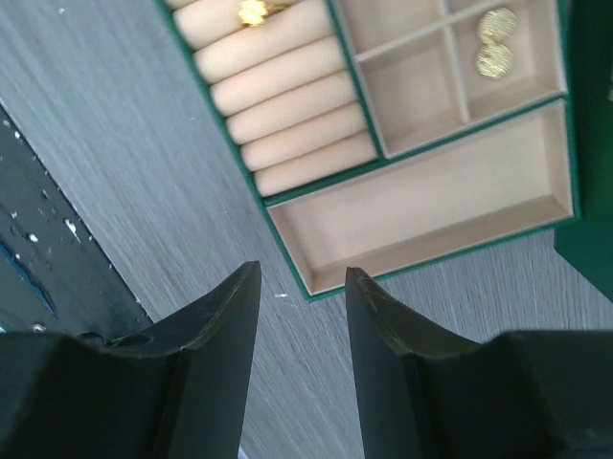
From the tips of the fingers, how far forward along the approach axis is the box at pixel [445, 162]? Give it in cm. 7.8 cm.
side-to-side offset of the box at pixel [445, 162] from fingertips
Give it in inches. 3.1 in to the right.
